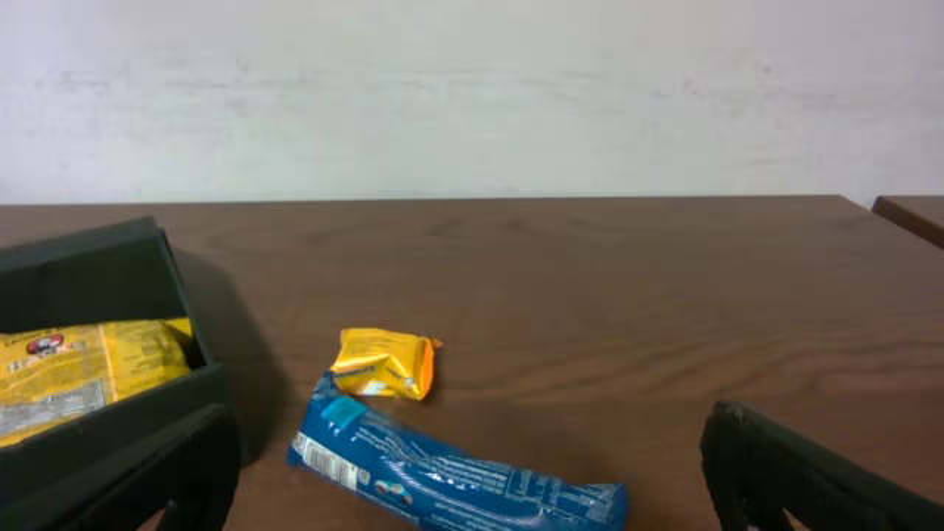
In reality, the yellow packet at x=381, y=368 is 1.6 inches wide.
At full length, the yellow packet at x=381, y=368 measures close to 2.4 inches.
